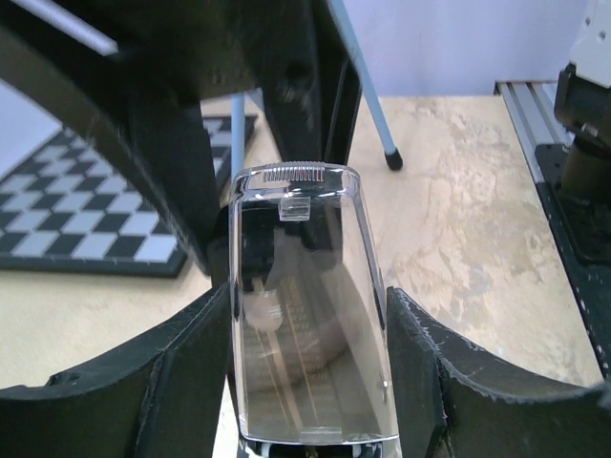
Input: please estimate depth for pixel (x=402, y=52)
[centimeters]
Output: Pixel (x=402, y=52) sits about 64.6 cm away.
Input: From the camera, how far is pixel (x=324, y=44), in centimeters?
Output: It's roughly 13.9 cm from the lens.
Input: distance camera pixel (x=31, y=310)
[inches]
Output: Maybe 16.2 in.
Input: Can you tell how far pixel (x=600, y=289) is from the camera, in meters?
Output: Pixel (x=600, y=289) sits about 0.339 m away.
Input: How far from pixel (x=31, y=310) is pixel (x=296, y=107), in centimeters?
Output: Somewhere around 40.6 cm.
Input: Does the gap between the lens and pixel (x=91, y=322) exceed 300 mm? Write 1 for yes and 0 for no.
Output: 1
